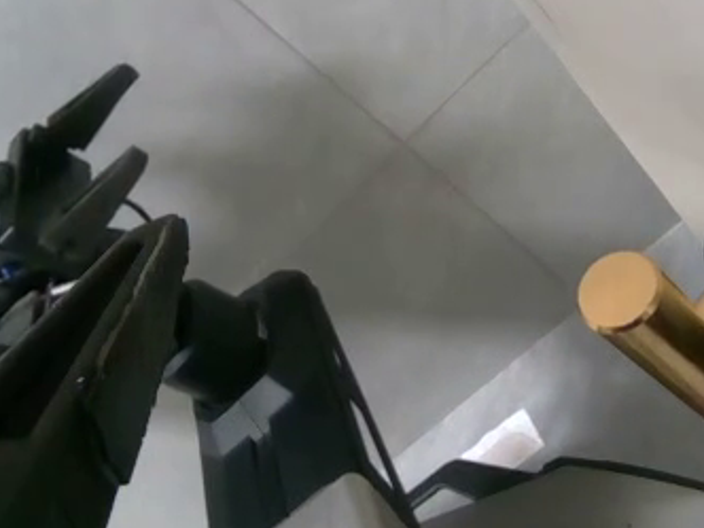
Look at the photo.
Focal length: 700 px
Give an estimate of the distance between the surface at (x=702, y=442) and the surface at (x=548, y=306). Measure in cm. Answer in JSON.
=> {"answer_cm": 24.6}
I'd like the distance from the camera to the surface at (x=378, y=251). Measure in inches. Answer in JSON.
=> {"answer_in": 30.2}
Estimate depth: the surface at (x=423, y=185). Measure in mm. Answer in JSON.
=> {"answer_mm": 716}
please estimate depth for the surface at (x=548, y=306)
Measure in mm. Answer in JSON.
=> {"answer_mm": 898}
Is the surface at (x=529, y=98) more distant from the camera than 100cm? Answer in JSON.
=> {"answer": false}
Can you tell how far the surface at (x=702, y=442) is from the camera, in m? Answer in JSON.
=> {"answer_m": 0.743}
